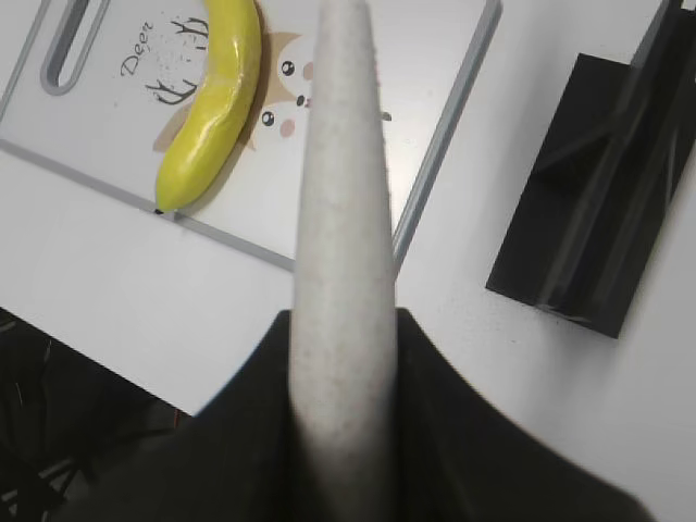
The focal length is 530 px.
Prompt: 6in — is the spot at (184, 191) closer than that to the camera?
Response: no

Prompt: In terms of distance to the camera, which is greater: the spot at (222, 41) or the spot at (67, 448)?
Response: the spot at (67, 448)

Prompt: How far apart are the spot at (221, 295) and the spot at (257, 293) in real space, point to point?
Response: 1.1in

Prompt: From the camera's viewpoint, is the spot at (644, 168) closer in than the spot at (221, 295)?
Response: yes

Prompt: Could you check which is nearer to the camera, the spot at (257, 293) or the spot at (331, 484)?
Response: the spot at (331, 484)

